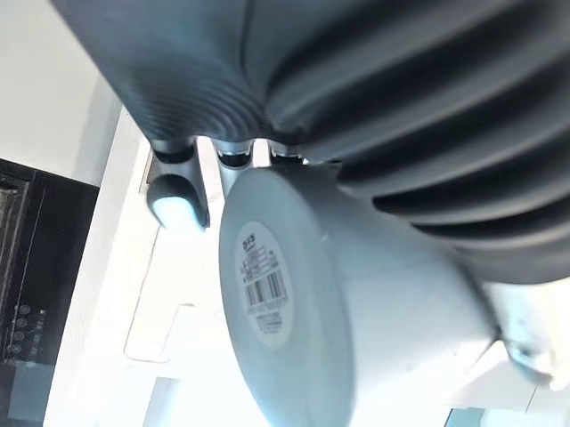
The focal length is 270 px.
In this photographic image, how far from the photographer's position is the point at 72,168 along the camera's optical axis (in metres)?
0.43

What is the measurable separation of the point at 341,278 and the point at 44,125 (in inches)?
21.67

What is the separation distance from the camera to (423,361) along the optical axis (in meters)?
0.07

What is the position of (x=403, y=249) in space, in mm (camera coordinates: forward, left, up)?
(69, -28, -7)

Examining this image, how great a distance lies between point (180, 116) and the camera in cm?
7.6

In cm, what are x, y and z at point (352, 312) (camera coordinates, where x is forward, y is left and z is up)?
(6.3, -1.4, -2.1)

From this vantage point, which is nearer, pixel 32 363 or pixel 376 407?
pixel 376 407

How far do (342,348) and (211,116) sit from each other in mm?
70

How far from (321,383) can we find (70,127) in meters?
0.53

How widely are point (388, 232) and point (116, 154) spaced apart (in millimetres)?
469

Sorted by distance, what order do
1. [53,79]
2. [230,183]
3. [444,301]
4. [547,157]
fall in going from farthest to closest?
1. [53,79]
2. [230,183]
3. [444,301]
4. [547,157]

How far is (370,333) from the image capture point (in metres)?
0.06

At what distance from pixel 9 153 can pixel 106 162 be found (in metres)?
0.14

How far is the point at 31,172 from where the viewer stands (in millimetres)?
424

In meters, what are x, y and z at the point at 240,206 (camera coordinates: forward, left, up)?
(0.105, 0.020, 0.006)

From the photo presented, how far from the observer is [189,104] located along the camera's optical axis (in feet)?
0.23

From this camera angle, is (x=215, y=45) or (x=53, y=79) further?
(x=53, y=79)

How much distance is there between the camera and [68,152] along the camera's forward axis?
1.403 feet

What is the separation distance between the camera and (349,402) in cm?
6.6

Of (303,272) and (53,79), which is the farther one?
(53,79)

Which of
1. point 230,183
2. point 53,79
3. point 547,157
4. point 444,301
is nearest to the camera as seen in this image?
point 547,157

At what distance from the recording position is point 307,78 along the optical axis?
53 millimetres

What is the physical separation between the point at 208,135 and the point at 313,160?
40 millimetres
